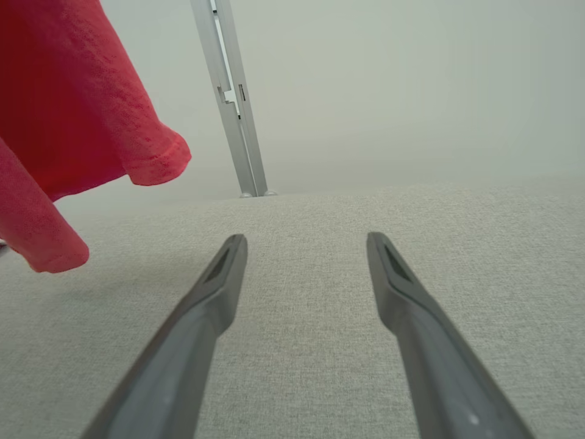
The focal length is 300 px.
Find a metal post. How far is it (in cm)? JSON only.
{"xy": [234, 122], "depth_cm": 71.2}
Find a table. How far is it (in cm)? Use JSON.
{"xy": [454, 275], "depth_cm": 25.6}
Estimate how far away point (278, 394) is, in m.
0.192
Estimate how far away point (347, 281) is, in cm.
26.6
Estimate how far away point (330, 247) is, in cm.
31.2
